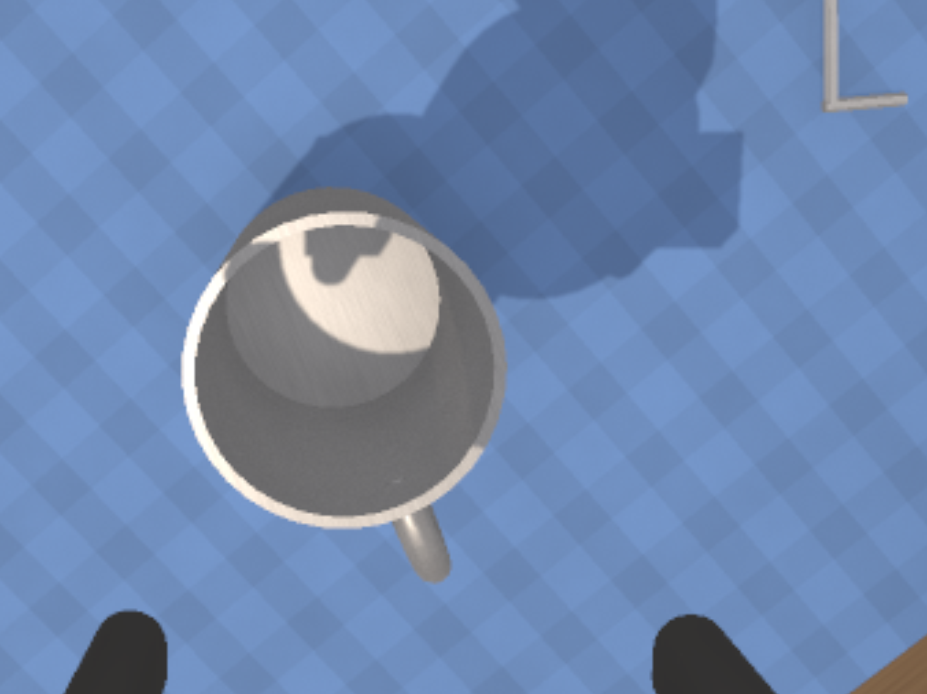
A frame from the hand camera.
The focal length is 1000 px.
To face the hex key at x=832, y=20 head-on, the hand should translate 14.7 cm to the right and 12.4 cm up.
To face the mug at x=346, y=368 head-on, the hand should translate 0.8 cm to the left and 1.1 cm up.
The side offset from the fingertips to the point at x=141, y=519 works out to 7.9 cm to the left.
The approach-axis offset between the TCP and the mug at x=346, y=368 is 18.2 cm.
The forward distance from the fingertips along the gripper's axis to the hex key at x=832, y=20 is 18.2 cm.
